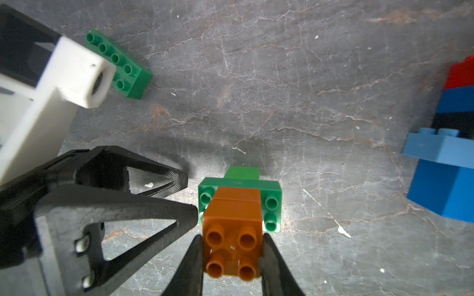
Prompt: How much approach distance remains between the fingertips and the green square brick @ (270, 189)? (in m) Round it. Just the number.
Response: 0.03

Prompt: How much should the end effector move right or left, up or down, and forward or back to get to the orange-brown brick @ (232, 219)? (in m) Round it. Just the number. Positive means right and down and forward.
Response: (0.00, -0.02, 0.00)

Prompt: is it lined up with the green square brick @ (270, 189) within 0.01 metres or not
True or false?
Response: False.

